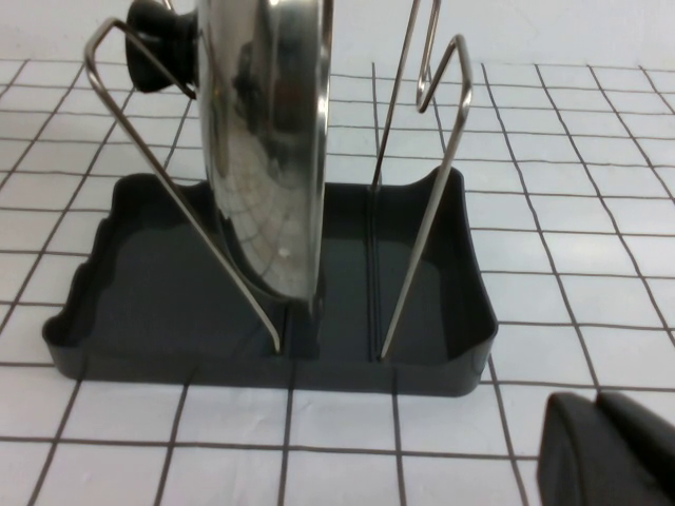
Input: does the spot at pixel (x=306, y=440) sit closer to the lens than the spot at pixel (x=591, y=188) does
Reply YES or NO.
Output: YES
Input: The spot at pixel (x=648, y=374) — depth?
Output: ~33.0 centimeters
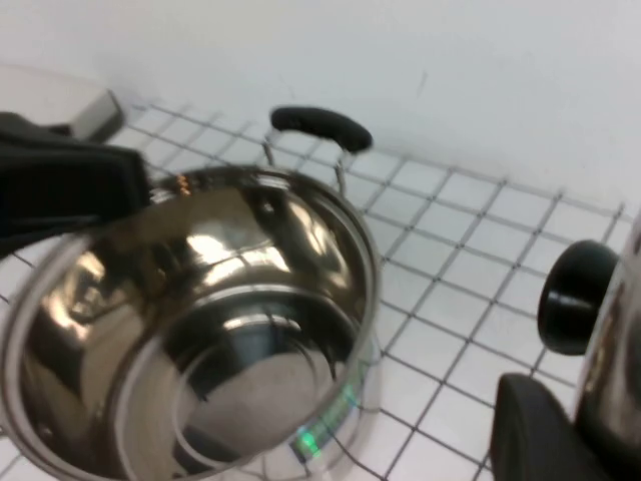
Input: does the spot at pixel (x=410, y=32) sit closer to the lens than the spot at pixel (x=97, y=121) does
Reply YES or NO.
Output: YES
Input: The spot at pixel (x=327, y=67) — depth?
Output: ~56.1 centimeters
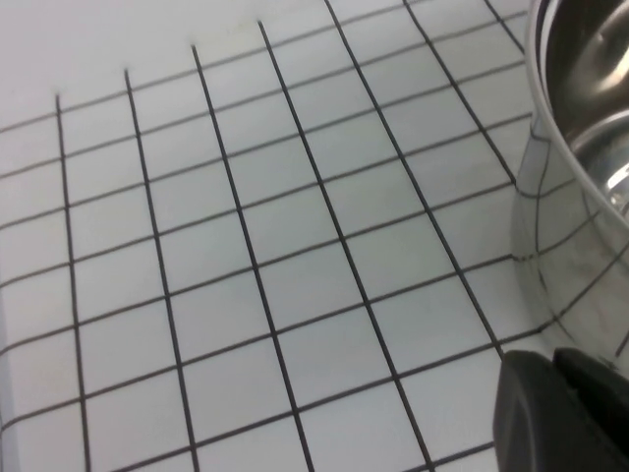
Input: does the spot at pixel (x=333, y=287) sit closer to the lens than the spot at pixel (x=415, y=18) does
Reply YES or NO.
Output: YES
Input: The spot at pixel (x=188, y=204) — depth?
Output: ~36.4 centimeters
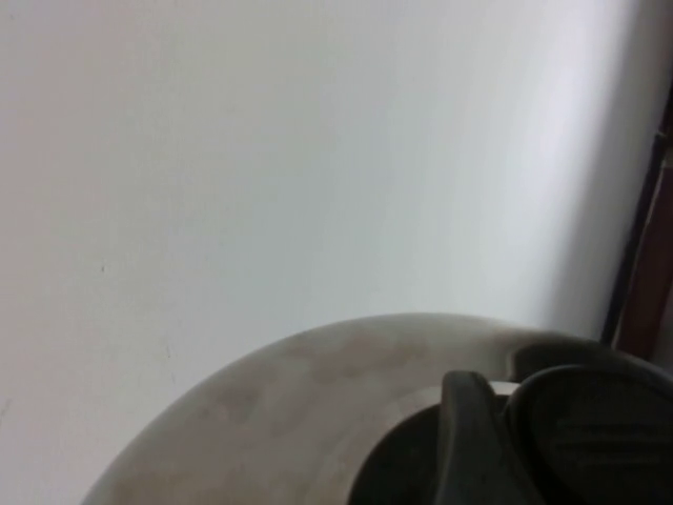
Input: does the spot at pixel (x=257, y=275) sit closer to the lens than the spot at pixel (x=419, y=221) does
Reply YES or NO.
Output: YES
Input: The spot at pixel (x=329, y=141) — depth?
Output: ~62.6 centimeters
